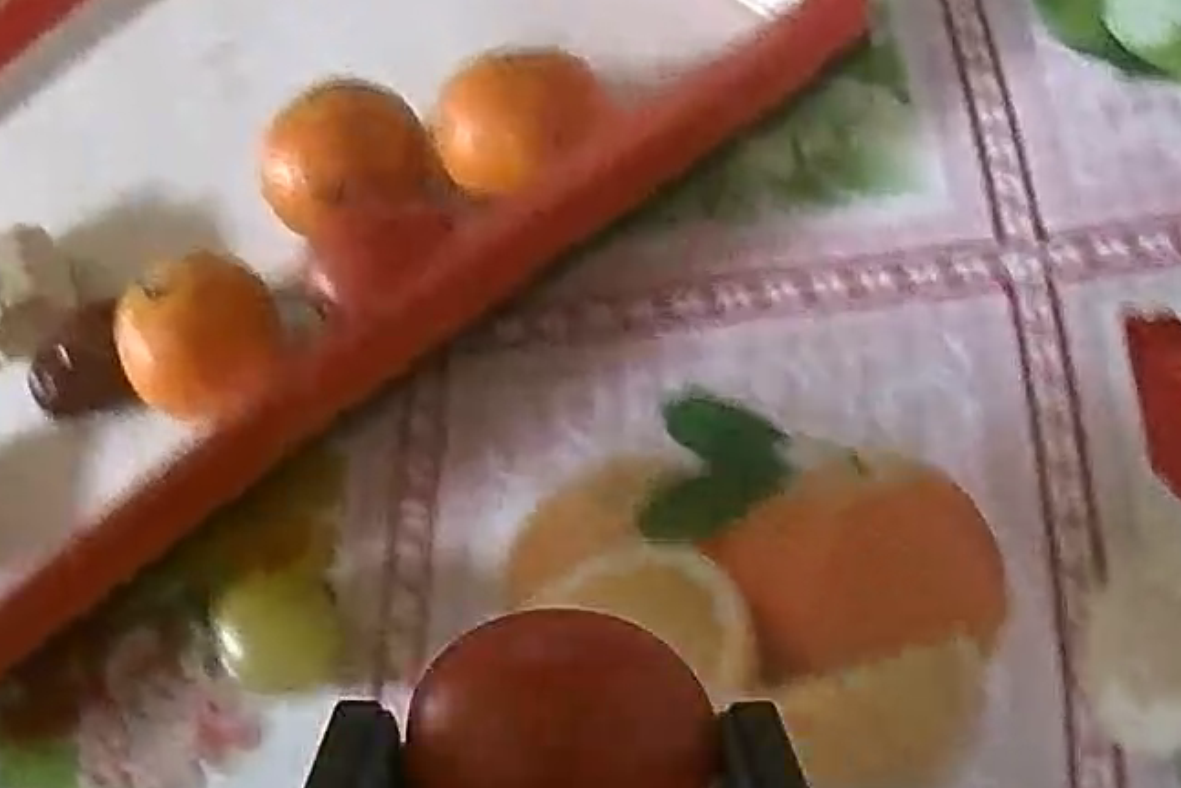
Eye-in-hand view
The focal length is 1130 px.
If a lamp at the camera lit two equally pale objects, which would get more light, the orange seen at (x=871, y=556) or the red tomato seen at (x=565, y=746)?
The red tomato
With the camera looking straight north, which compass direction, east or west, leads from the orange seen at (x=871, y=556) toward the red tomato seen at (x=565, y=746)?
West
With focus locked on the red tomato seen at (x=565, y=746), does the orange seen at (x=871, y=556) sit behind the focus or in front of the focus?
Behind the focus
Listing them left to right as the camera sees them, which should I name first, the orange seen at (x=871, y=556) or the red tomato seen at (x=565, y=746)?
The red tomato
